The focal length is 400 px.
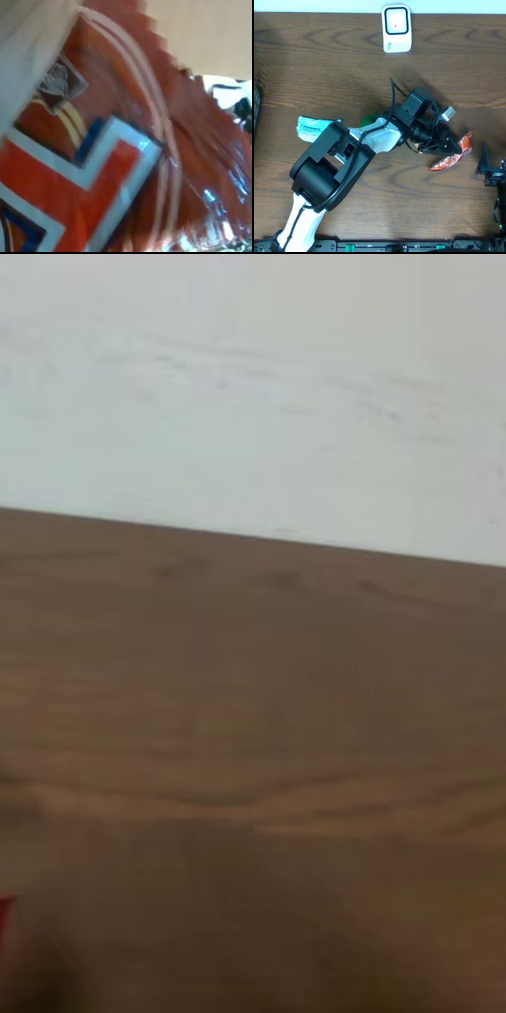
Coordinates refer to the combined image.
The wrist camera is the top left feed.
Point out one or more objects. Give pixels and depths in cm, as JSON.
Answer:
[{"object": "packet", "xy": [97, 184], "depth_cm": 8.1}]

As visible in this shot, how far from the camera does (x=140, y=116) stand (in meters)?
0.087

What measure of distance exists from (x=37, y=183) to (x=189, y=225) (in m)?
0.031

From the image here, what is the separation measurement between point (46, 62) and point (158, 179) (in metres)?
0.197

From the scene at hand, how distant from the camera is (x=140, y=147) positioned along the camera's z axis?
0.085 meters

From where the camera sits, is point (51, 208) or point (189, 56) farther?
point (189, 56)

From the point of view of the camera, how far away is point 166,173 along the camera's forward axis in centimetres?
8.4

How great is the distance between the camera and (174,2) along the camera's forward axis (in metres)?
0.685

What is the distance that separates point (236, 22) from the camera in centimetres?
68.8

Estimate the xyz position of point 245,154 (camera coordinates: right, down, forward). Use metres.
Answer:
(0.024, 0.006, 0.092)

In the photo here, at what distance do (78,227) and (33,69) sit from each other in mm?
183

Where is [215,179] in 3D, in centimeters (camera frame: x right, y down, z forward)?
(1.8, 1.1, 8.7)

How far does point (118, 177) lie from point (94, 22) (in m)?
0.037

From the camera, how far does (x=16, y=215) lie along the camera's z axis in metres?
0.079

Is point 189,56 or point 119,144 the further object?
point 189,56

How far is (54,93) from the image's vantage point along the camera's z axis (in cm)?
9.0

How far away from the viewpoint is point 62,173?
82 millimetres
